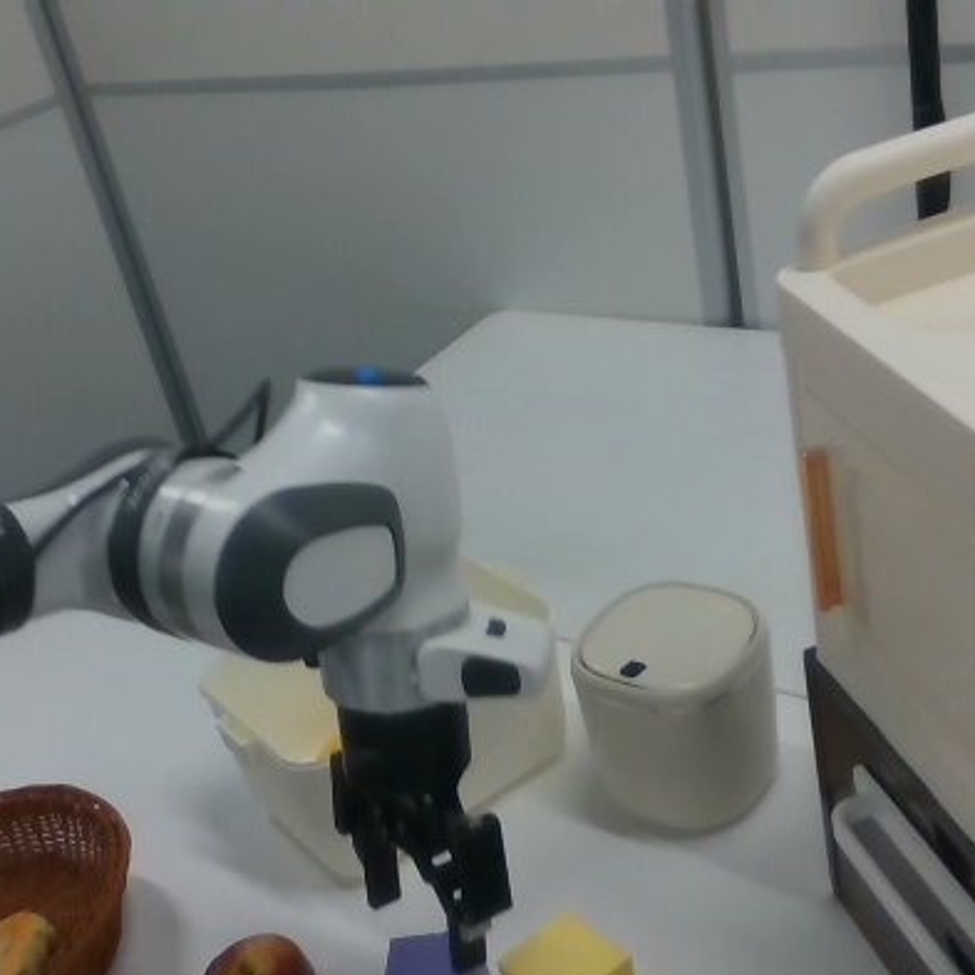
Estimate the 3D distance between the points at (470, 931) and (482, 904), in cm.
2.8
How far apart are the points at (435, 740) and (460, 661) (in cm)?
5.5
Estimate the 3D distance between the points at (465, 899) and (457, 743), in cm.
8.6
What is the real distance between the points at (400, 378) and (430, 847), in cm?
26.9
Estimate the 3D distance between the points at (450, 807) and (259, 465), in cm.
23.6
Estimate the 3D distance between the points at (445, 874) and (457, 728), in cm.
8.5
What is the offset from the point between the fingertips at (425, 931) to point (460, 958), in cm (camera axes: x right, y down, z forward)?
2.1, 0.5, -4.6
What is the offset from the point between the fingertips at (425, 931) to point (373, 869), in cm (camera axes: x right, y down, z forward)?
-3.3, -3.4, 2.1
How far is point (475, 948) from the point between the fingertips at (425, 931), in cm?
5.9
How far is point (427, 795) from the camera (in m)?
0.840
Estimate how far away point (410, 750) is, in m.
0.828
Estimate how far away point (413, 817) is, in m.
0.860
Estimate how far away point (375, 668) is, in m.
0.803
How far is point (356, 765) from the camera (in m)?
0.843
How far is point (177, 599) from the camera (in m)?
0.729
